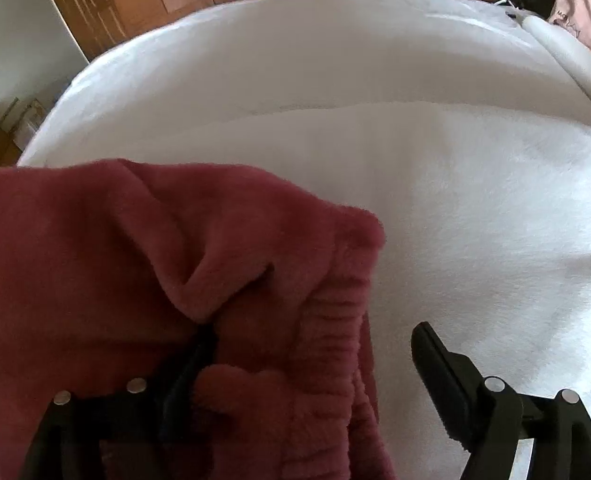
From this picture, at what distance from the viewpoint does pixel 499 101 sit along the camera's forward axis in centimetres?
16.4

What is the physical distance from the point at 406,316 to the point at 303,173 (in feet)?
0.315

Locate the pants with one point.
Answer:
[106,272]

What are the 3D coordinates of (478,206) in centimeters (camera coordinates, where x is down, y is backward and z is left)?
(-2.0, -14.0, -10.2)

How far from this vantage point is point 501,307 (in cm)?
11.9

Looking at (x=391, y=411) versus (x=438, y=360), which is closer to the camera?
(x=438, y=360)

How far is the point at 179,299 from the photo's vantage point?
8.6cm

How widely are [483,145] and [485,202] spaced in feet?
0.147

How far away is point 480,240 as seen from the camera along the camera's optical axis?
0.436 ft

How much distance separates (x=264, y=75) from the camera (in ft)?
0.681

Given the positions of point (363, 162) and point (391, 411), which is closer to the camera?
point (391, 411)

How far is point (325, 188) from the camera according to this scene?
0.159 meters

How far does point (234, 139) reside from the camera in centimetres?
18.4

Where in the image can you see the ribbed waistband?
(331, 366)

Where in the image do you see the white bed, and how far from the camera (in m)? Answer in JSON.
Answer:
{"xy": [365, 60], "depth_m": 0.201}

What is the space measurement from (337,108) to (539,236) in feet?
0.502

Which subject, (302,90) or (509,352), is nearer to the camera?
(509,352)

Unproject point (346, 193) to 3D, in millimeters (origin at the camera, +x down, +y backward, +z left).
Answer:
(-25, -155, -27)

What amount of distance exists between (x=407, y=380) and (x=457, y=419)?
0.195 ft

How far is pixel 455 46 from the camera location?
20.2 centimetres
